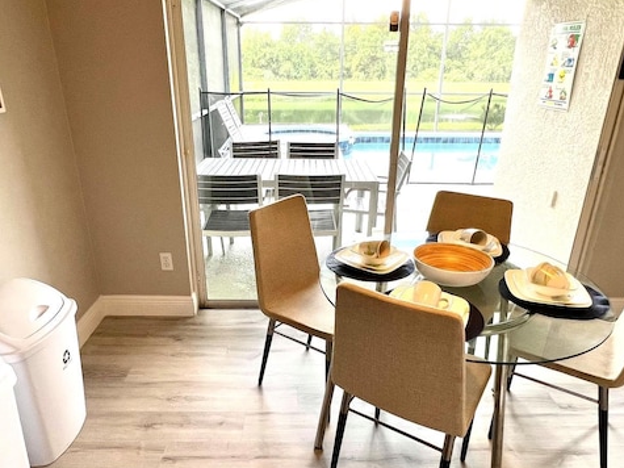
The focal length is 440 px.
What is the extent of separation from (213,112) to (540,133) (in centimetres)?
236

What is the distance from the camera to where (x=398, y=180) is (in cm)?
275

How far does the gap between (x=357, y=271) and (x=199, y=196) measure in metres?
1.35

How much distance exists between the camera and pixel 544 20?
128 inches

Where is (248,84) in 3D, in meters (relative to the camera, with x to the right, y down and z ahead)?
(-0.37, -0.88, 2.64)

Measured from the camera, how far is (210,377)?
225cm

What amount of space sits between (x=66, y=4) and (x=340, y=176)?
5.57 ft

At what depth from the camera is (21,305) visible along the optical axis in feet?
5.31

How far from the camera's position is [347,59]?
2.54 meters

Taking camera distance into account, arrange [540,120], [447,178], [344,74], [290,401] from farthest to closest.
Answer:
[447,178], [540,120], [344,74], [290,401]

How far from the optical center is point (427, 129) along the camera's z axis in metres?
3.46

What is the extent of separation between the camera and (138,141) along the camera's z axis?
7.92ft

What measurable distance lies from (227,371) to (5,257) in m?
1.15

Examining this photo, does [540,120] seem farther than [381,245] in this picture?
Yes

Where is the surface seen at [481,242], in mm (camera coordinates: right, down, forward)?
(719, 38, 1897)

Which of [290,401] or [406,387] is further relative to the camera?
[290,401]

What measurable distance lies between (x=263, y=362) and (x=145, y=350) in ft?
2.51

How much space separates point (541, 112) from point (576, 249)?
1.12m

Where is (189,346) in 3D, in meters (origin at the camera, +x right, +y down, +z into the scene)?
(-0.70, 0.64, 2.50)

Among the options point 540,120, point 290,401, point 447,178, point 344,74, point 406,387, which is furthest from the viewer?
point 447,178

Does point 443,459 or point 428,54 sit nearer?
point 443,459

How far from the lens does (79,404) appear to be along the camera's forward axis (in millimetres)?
1856

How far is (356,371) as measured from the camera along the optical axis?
1357 mm
